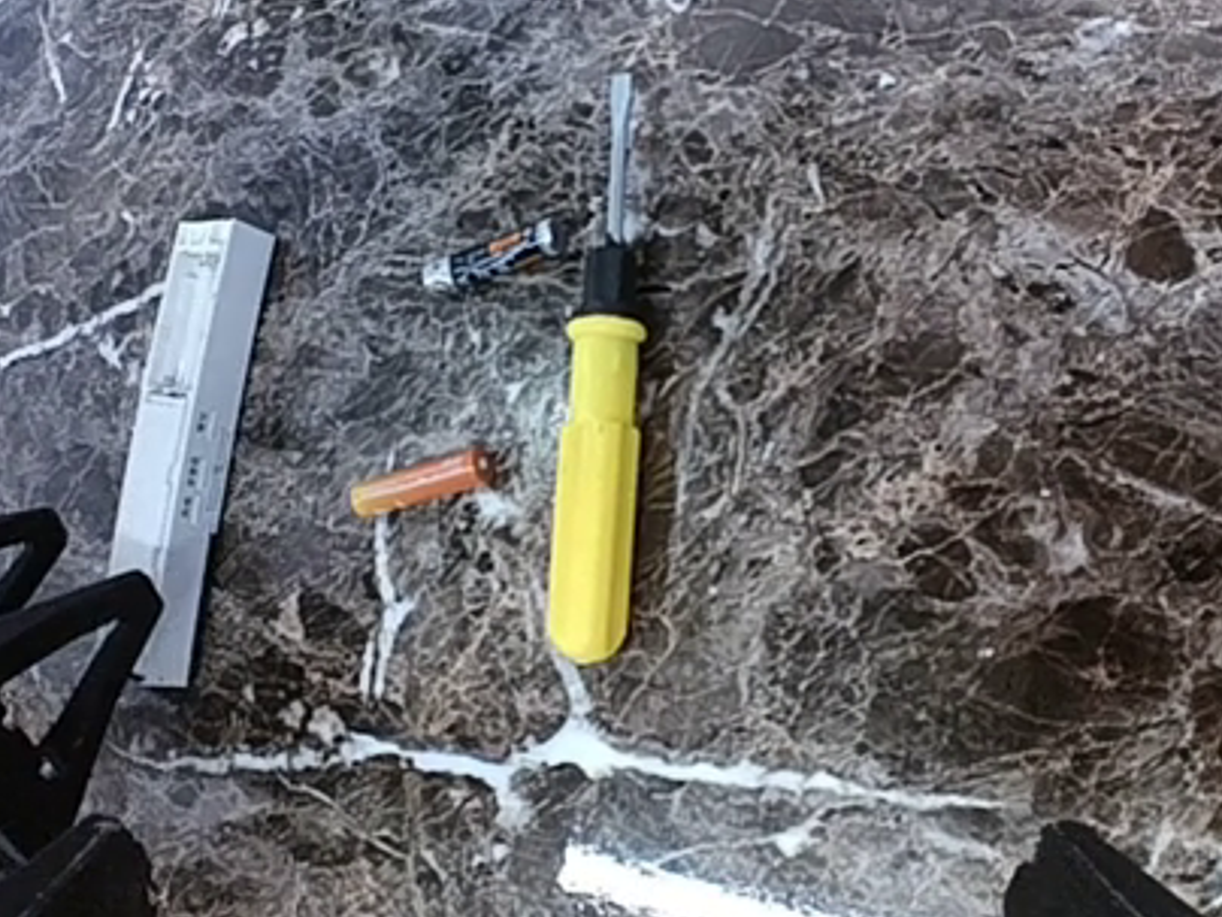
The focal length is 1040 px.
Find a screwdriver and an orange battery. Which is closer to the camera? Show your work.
Screwdriver: pixel (594, 525), depth ≈ 23.8 cm
Orange battery: pixel (461, 473), depth ≈ 26.8 cm
Comparison: 23.8 < 26.8
Closer: screwdriver
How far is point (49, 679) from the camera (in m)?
0.35
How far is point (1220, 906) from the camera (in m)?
0.17
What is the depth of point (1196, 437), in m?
0.19
